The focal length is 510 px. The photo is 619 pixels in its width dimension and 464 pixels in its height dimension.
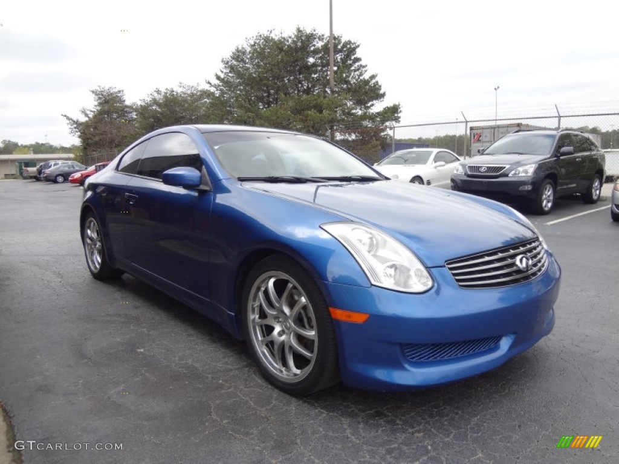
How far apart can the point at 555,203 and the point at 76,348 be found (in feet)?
35.9

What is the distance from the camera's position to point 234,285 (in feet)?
9.47

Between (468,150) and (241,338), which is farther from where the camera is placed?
(468,150)

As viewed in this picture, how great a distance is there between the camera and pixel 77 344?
3.36m

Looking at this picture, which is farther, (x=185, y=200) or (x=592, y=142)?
(x=592, y=142)

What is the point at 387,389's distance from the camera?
7.52ft

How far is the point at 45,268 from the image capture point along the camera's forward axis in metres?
5.62

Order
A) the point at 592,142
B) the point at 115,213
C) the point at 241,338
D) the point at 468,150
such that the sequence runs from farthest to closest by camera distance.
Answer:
1. the point at 468,150
2. the point at 592,142
3. the point at 115,213
4. the point at 241,338

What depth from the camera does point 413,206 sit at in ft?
9.62

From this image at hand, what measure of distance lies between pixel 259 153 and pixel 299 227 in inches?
48.5

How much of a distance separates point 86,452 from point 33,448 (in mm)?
245

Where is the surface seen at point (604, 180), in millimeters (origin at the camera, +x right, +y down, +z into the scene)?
(7368, -1292, 12680)

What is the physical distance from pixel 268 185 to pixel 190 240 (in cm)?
63

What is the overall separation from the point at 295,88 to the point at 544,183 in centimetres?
2431

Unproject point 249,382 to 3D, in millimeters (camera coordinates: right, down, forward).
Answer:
(-333, 835, 2809)

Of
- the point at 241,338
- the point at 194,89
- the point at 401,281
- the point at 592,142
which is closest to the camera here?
the point at 401,281

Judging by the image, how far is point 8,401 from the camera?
8.54 feet

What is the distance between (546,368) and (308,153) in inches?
86.4

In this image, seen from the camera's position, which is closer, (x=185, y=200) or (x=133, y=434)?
(x=133, y=434)

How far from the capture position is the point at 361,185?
3.47m

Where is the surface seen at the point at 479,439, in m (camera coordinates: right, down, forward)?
(0.75, 0.92, 2.24)

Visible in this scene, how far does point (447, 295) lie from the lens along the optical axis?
2271 millimetres

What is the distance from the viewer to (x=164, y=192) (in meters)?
3.62
